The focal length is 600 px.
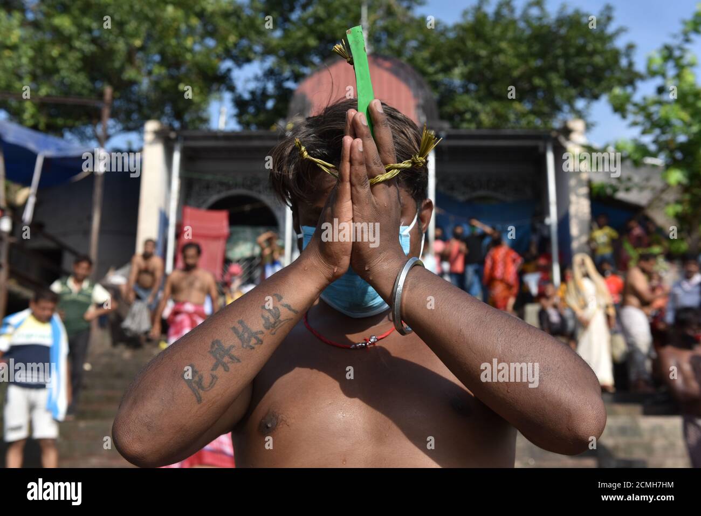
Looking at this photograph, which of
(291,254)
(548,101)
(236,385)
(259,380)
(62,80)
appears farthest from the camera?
(548,101)

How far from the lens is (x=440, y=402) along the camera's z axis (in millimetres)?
1587

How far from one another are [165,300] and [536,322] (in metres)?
5.68

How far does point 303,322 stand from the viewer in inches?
72.3

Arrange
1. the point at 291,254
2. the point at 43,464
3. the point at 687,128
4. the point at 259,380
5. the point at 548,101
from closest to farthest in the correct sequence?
the point at 259,380, the point at 43,464, the point at 687,128, the point at 291,254, the point at 548,101

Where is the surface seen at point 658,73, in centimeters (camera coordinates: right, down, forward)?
(498, -299, 962)

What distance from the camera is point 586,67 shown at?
58.9 ft

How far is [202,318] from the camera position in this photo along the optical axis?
743 centimetres

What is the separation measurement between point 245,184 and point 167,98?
4.84m

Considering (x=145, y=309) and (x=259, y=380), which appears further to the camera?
(x=145, y=309)

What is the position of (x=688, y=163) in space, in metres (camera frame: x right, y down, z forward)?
(5.37, -1.50, 9.45)

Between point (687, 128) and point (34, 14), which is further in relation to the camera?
point (34, 14)

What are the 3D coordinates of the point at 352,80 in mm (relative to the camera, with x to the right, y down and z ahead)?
(38, -3545, 11891)

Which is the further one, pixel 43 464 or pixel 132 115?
pixel 132 115

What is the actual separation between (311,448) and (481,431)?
45cm

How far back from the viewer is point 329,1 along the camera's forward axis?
56.2 feet

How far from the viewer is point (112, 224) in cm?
1567

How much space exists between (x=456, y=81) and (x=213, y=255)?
351 inches

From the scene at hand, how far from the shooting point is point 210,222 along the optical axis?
41.6ft

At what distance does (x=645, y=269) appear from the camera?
8164 mm

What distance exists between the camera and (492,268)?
9.53 m

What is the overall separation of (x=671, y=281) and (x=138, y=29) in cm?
1374

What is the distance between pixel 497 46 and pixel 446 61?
1.52m
